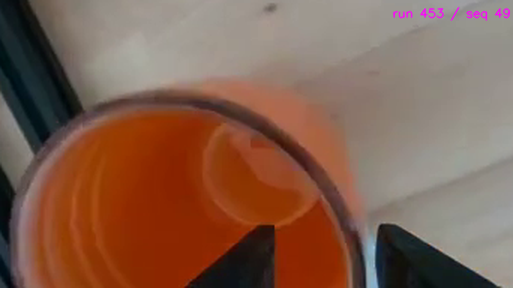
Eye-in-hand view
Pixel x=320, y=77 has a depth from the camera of 19 cm.
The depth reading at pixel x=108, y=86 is 21 cm.
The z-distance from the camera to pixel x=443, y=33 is 18 cm.
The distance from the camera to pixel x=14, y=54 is 20 cm.
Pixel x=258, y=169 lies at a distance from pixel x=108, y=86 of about 7 cm.
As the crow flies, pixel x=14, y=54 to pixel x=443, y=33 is 17 cm.
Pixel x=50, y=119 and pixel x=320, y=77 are 11 cm apart.
